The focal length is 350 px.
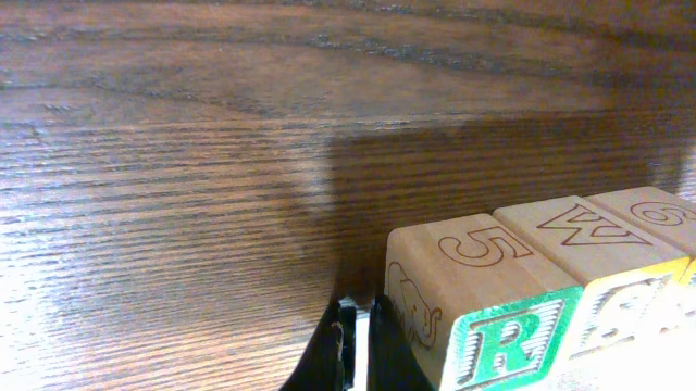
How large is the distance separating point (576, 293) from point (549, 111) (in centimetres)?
4.4

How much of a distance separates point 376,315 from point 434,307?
1.6 centimetres

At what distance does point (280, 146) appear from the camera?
7.1cm

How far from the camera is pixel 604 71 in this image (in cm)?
8.6

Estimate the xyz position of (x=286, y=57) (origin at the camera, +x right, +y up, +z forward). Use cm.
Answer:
(-1.1, 2.5, 6.4)

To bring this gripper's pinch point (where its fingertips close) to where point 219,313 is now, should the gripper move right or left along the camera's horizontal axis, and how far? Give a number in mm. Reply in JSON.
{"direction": "left", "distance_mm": 30}

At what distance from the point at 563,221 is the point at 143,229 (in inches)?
3.84

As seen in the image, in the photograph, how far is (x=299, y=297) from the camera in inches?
3.51

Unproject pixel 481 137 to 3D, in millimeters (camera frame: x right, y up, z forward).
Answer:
(32, 14, 84)

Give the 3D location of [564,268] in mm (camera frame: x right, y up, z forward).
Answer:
(46, -15, 75)

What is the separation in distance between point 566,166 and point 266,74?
0.083 m

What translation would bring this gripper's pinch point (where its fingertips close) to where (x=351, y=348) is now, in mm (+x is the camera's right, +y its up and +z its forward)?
(2, 5, -28)

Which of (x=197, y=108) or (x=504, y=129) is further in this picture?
(x=504, y=129)

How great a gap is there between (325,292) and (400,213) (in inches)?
1.11

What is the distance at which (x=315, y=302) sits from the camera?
0.300ft

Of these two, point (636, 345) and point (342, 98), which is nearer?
point (342, 98)

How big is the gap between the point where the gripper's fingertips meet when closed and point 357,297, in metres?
0.008

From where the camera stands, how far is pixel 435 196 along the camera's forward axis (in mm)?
88

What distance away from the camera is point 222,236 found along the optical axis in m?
0.076

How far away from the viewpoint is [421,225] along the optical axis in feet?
0.291

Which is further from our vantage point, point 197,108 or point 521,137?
point 521,137

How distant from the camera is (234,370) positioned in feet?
0.307

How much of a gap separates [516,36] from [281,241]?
68mm

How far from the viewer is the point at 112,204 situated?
0.217 feet
